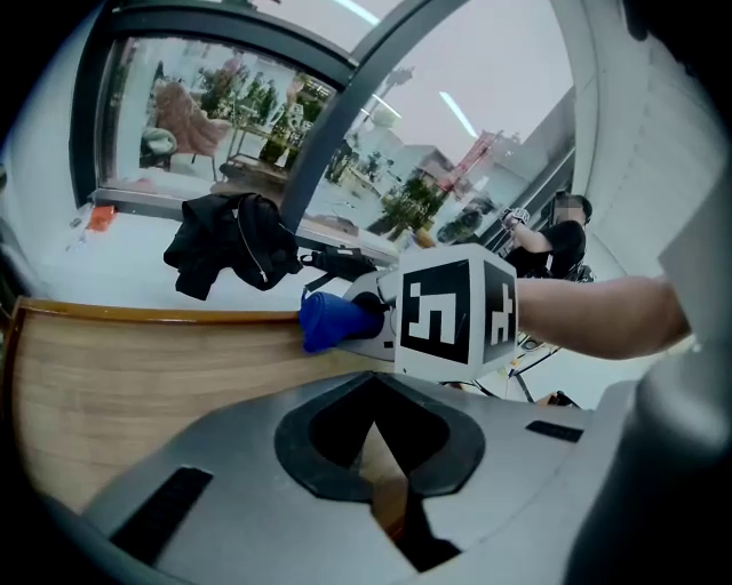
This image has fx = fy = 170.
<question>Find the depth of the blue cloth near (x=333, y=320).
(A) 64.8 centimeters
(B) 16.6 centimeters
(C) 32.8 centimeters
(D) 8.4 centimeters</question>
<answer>(B) 16.6 centimeters</answer>
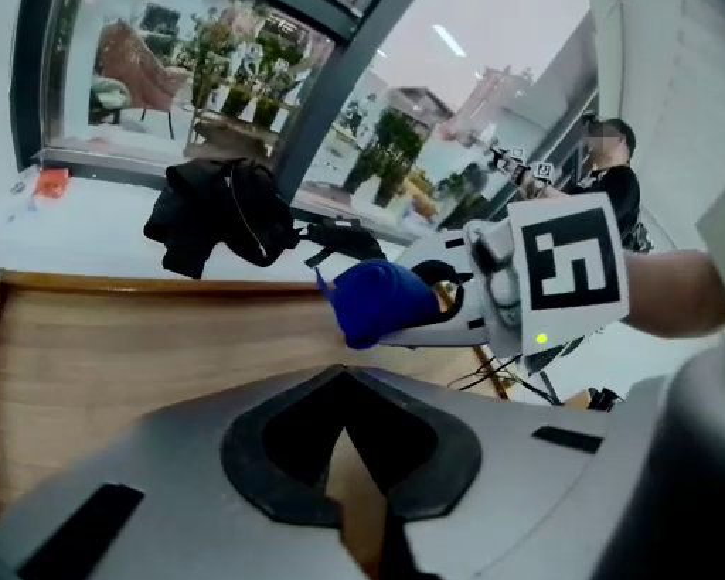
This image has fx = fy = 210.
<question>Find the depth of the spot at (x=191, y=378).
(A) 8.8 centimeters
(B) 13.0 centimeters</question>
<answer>(B) 13.0 centimeters</answer>
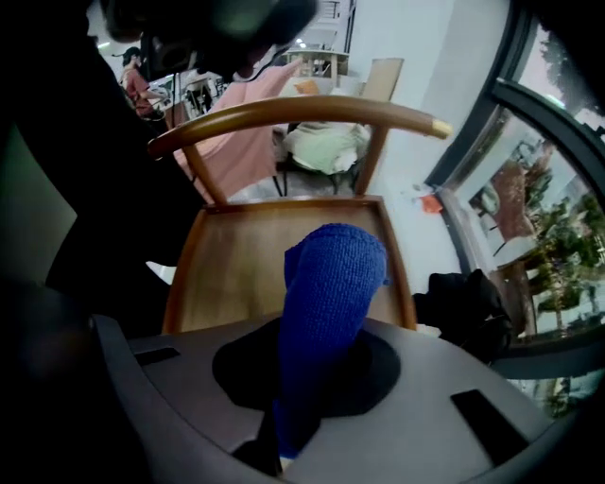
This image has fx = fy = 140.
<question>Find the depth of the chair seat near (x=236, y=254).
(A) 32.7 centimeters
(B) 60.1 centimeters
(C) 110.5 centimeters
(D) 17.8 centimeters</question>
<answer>(D) 17.8 centimeters</answer>
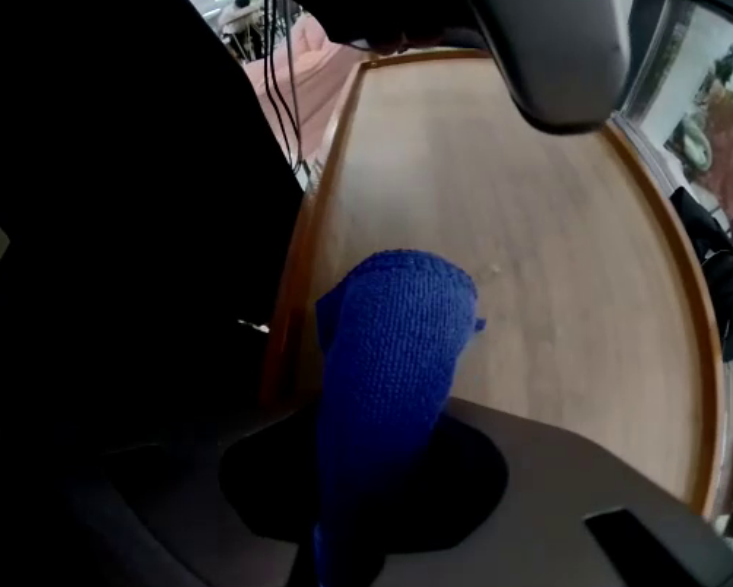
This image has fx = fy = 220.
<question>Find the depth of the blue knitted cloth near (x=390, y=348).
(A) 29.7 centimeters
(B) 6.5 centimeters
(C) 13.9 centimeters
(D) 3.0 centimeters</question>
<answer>(B) 6.5 centimeters</answer>
